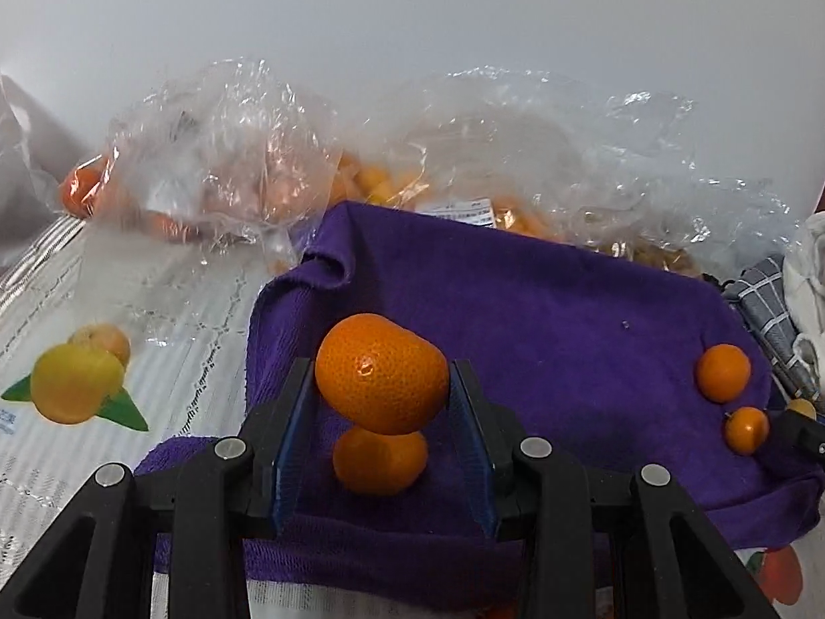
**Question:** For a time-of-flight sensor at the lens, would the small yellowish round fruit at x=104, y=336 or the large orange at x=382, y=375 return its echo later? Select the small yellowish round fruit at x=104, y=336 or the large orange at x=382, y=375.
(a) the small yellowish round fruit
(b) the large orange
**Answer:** a

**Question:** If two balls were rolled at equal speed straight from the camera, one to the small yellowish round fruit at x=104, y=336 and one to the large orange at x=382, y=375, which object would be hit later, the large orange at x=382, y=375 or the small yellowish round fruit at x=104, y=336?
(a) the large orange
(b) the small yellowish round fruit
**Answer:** b

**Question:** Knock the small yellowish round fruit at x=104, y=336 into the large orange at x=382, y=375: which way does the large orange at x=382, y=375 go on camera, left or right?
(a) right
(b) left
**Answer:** a

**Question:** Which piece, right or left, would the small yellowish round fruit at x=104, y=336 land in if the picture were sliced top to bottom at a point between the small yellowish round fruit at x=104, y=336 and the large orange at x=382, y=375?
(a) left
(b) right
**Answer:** a

